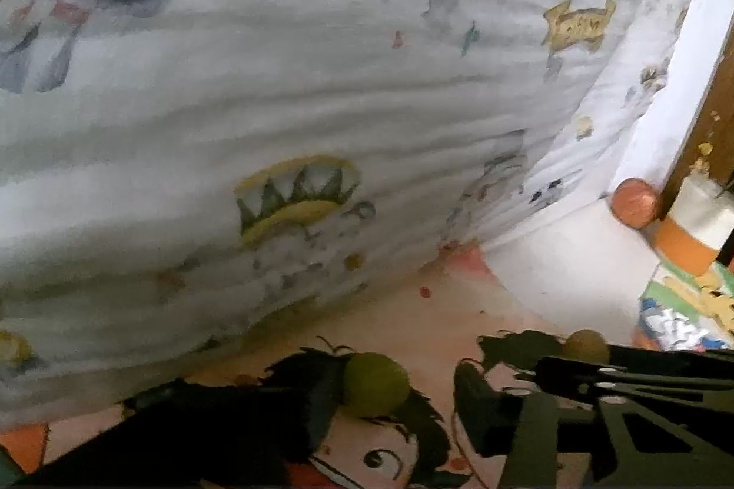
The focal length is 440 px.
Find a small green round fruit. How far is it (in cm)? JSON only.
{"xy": [377, 384], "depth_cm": 15.7}
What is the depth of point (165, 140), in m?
0.070
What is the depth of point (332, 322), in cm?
19.2
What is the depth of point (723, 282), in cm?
44.4
